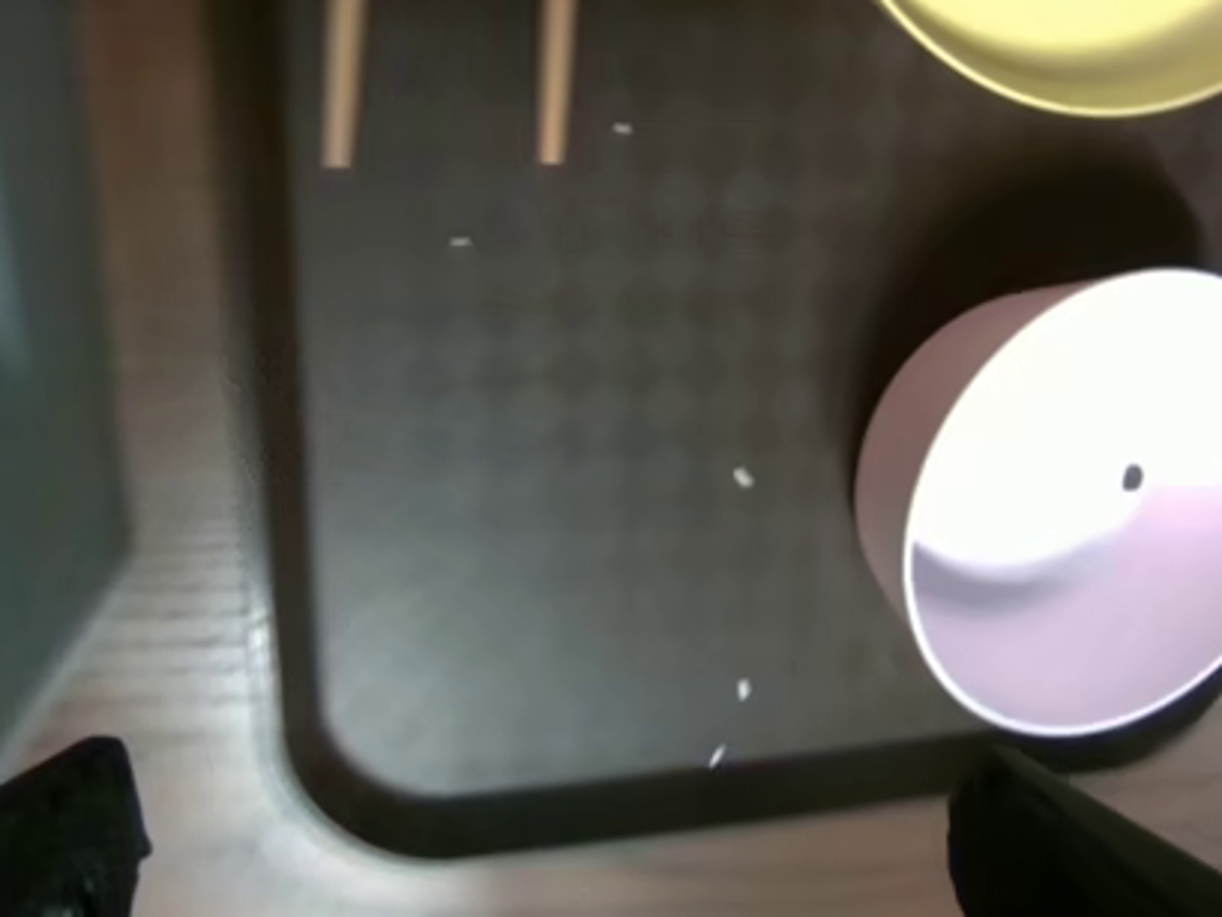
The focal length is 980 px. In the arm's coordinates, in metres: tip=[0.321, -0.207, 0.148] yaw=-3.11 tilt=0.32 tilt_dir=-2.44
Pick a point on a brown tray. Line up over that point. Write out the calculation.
Brown tray: pixel (579, 334)
Spot straight below the gripper: (390, 432)
Error right in the picture: about 0.047 m
Error up in the picture: about 0.023 m
Picture right, in the arm's axes = (cos(yaw), sin(yaw)) = (cos(-3.11), sin(-3.11)) = (-1.000, -0.032)
Picture up, in the arm's axes = (-sin(yaw), cos(yaw)) = (0.032, -1.000)
Move = error right * picture right + error up * picture up = 0.047 * (-1.000, -0.032) + 0.023 * (0.032, -1.000) = (-0.046, -0.025) m
Goal = tip + move = (0.321, -0.207) + (-0.046, -0.025) = (0.275, -0.232) m
Length of the move = sqrt((-0.046)^2 + (-0.025)^2) = 0.052 m
Lined up before the move (within 0.02 m)? 0.052 >= 0.02, so no
